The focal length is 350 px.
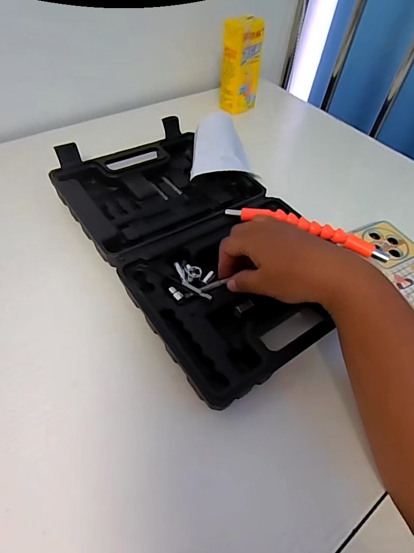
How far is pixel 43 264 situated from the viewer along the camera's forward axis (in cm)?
37.5

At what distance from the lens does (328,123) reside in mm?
660

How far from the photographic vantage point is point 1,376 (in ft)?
0.935

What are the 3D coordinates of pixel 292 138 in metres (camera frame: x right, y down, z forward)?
(0.189, -0.302, 0.765)

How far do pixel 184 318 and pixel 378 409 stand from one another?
0.543 feet

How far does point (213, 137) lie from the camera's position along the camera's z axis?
1.484ft

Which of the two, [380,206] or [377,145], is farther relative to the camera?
[380,206]

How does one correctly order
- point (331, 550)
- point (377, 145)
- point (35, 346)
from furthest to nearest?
1. point (377, 145)
2. point (35, 346)
3. point (331, 550)

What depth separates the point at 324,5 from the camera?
74.3 centimetres

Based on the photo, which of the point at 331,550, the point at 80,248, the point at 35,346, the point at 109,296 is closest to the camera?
the point at 331,550

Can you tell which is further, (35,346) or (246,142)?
(246,142)

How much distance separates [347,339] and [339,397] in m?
0.068

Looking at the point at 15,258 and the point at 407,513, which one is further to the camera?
the point at 15,258

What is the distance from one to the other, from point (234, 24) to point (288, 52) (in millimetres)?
279

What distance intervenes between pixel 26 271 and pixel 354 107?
737mm

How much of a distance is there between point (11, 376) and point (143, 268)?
5.72 inches

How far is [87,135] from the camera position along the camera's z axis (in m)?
0.631

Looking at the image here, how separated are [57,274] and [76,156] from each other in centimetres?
15.6

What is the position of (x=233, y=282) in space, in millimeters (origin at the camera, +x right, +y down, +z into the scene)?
(24, 6, 324)

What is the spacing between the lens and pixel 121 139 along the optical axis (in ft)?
2.157

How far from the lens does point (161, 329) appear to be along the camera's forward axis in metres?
0.291

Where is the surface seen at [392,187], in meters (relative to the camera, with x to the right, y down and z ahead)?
(0.332, -0.159, 0.622)

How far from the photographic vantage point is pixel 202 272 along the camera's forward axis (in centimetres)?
35.2
